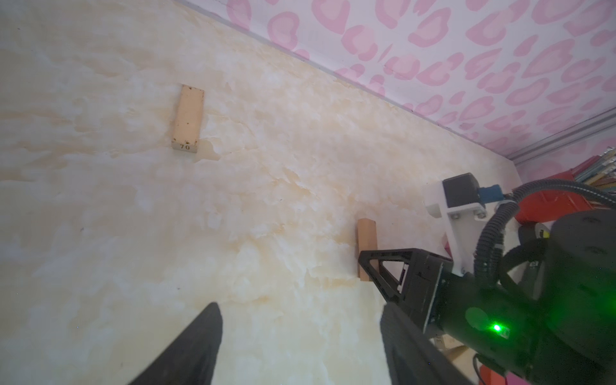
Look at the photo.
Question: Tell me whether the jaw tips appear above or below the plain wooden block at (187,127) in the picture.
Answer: Below.

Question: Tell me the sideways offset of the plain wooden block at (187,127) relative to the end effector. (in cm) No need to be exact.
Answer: Left 13 centimetres.

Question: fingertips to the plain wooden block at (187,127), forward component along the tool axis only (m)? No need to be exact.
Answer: 0.18 metres.

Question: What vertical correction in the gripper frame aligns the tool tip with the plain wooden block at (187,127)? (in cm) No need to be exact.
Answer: Up 4 centimetres.

